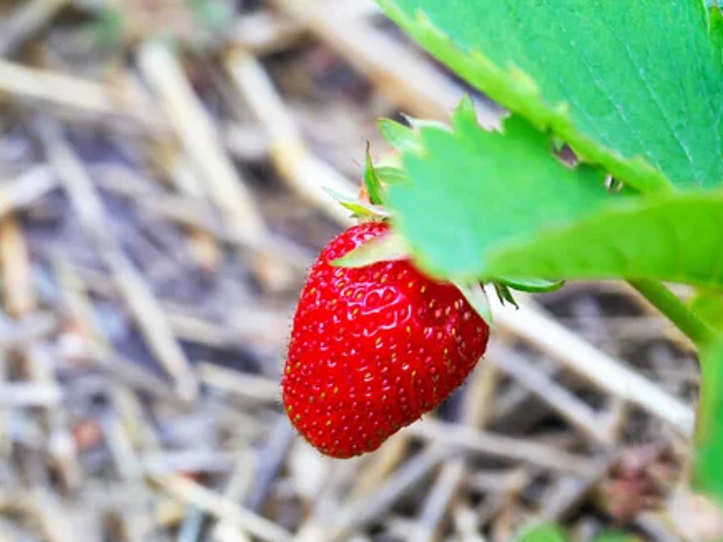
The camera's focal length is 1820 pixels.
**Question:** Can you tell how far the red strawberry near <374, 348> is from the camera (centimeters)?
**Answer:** 26.7 centimeters

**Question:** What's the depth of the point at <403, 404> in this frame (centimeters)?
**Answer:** 27.1 centimeters

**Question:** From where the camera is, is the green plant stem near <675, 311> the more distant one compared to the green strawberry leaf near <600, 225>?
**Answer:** yes

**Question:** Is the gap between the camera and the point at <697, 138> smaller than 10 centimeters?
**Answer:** no

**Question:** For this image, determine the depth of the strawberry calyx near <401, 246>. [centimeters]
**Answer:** 26.1 centimeters

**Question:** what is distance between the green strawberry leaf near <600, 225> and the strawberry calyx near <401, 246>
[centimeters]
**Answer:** 6.9 centimeters

